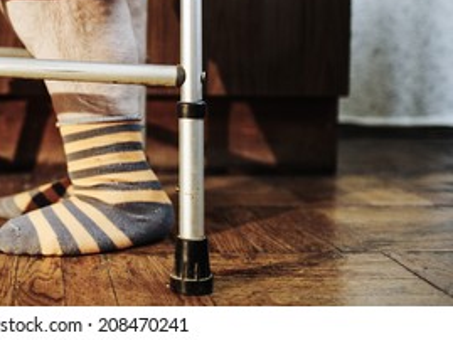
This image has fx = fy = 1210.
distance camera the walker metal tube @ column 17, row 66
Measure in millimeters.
1395mm

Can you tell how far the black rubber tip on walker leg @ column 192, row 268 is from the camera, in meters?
1.370m

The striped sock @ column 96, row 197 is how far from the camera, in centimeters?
157.6cm

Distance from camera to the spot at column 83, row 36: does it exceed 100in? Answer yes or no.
No

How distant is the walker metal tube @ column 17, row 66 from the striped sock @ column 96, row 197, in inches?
10.4in

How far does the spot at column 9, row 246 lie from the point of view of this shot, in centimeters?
153.6cm

